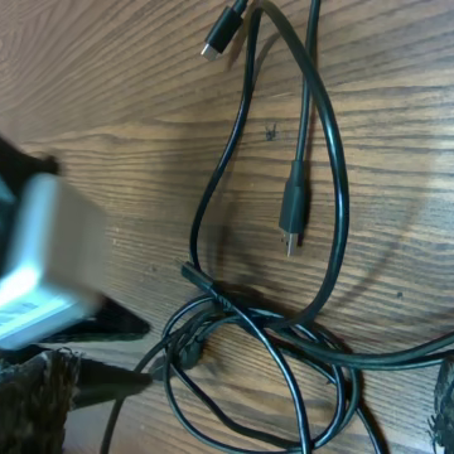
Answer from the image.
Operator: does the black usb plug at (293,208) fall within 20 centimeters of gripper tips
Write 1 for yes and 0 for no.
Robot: 1
